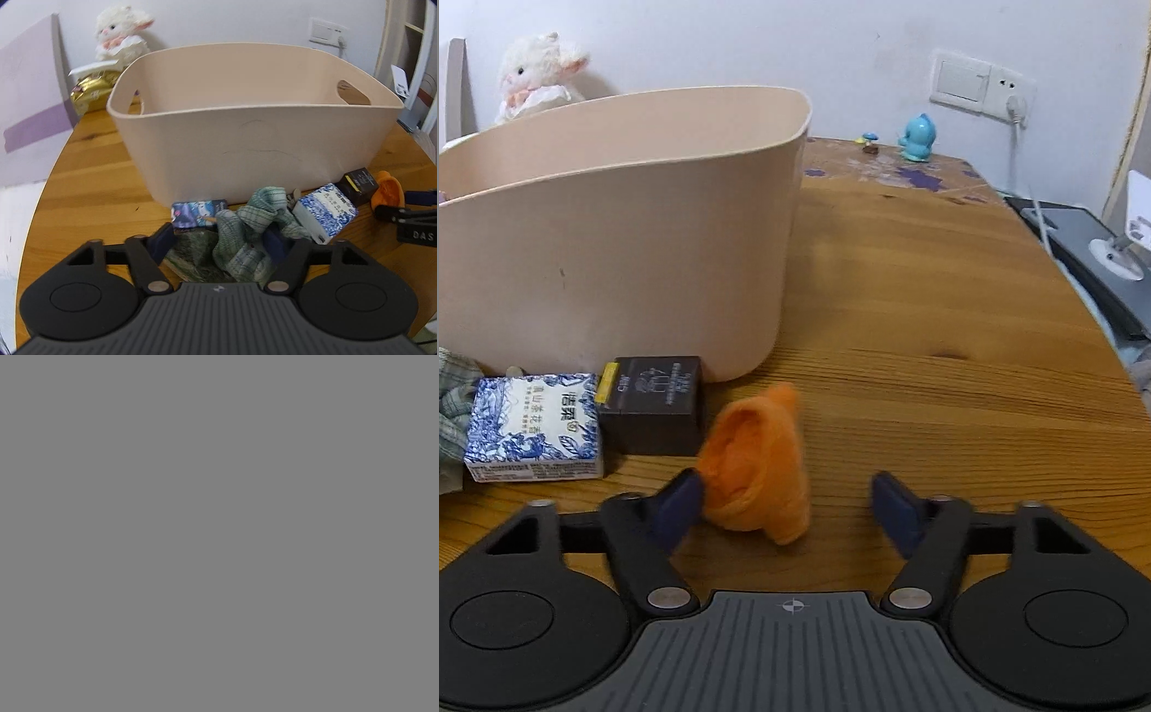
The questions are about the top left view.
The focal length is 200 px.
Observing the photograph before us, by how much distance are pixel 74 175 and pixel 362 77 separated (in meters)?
0.43

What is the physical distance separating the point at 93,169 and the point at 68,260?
215 millimetres

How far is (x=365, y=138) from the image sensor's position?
0.16 metres

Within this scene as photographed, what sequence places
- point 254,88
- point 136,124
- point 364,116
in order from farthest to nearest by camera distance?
point 254,88 > point 364,116 > point 136,124

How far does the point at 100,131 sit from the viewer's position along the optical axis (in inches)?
12.31

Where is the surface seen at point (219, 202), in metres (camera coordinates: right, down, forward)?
(0.000, 0.022, 0.180)

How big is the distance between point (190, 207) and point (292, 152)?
0.321ft

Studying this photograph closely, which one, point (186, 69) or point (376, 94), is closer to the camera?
point (376, 94)

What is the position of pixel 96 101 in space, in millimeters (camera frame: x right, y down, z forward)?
(-256, -160, 350)

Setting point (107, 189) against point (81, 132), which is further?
point (81, 132)

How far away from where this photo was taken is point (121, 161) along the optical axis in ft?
0.84

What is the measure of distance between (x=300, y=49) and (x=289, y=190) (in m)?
0.24

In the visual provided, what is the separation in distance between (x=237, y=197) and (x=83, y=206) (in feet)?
0.60

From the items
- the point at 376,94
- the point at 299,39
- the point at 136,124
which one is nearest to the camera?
the point at 136,124

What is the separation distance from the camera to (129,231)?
0.19m

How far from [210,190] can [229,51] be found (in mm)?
214

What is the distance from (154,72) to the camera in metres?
0.24

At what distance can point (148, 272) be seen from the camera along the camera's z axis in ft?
0.22

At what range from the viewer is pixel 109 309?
0.04 metres

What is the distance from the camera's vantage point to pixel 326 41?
0.52 metres

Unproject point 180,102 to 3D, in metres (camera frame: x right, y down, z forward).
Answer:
(-0.059, -0.117, 0.297)

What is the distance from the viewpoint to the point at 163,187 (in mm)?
163

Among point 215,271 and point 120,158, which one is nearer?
point 215,271
